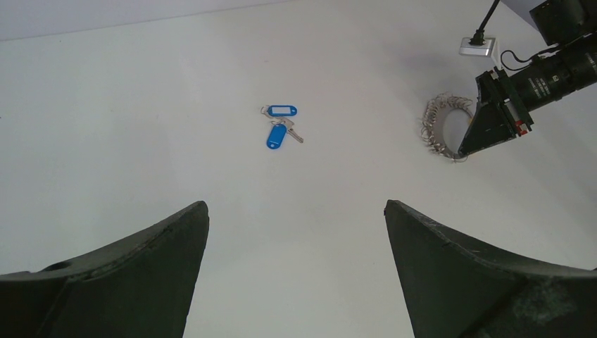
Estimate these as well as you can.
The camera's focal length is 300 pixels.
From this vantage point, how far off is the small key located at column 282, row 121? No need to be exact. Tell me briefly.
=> Roughly 492 mm.
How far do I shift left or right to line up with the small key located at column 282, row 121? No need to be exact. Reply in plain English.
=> 26 mm left to line up with the small key located at column 282, row 121.
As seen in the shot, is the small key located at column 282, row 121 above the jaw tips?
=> Yes.
